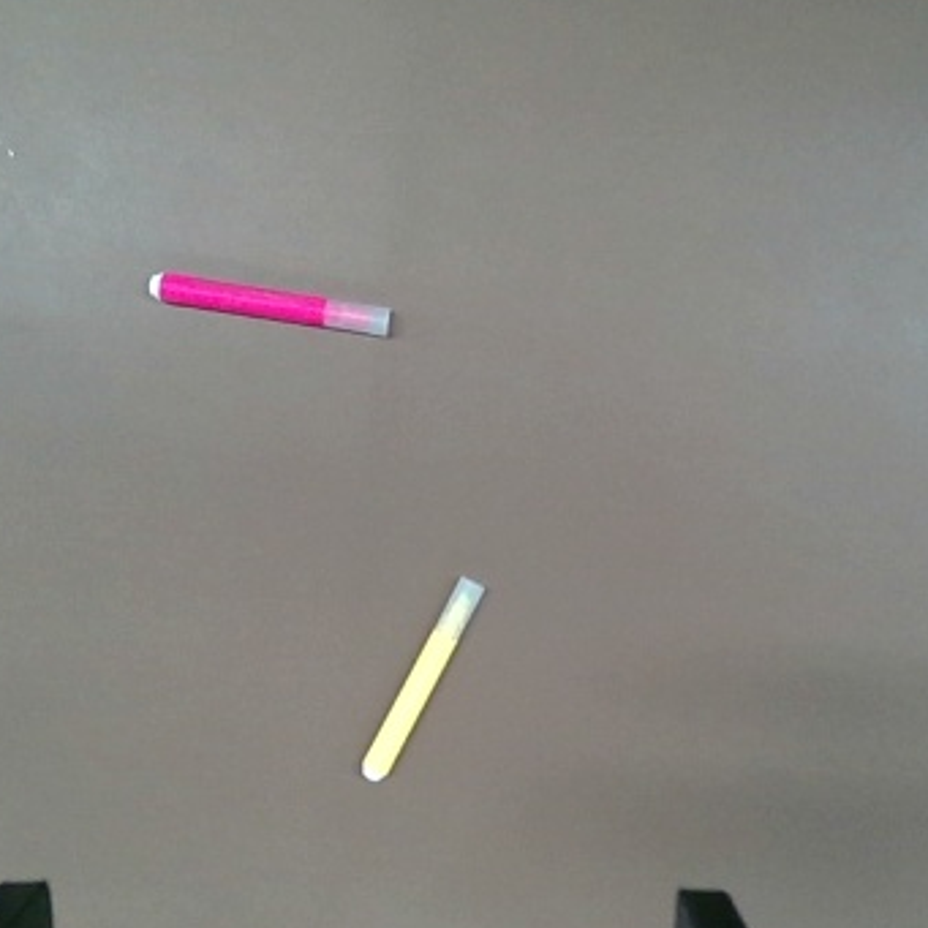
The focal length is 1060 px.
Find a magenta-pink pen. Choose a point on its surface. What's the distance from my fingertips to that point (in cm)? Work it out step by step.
Where the fingertips would meet: pixel (375, 912), depth ≈ 16.4 cm
Magenta-pink pen: pixel (186, 292), depth ≈ 58.4 cm
Ahead = object depth − fingertip depth = 58.4 − 16.4 = 42.0 cm
Right of the fingertips ≈ -13.3 cm
Down from the fingertips ≈ -19.1 cm
Total distance = √(ahead² + right² + down²) = √(42.0² + (-13.3)² + (-19.1)²) = 48.0 cm
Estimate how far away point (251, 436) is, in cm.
60.2
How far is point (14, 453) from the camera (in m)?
0.60
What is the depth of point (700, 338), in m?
0.59
